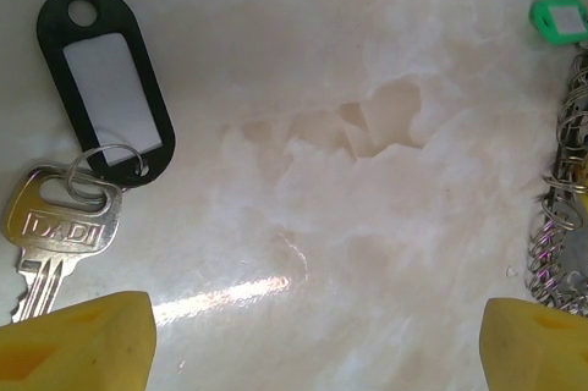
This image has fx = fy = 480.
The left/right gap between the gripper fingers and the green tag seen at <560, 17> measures 113 millimeters right.
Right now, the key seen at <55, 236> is 67 millimeters from the gripper tips.
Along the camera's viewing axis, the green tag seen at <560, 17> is 223 millimeters out.
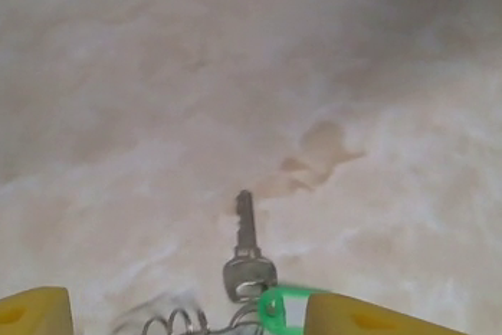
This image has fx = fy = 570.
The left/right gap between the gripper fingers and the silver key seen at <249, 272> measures 29 millimeters right.
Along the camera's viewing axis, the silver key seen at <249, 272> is 268 millimeters out.
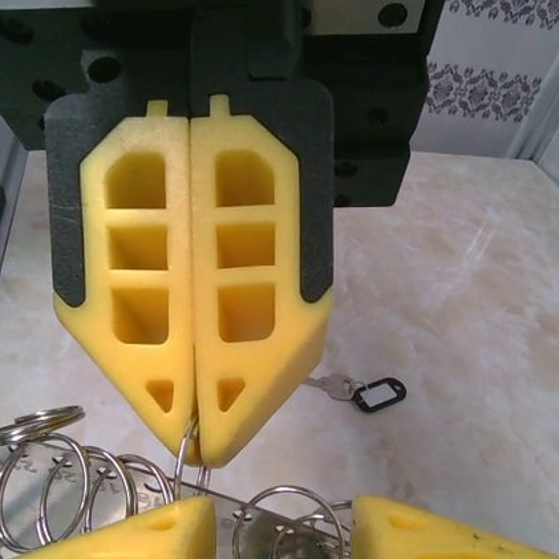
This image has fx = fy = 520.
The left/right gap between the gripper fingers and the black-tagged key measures 81 millimeters right.
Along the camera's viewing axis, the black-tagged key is 405 millimeters out.
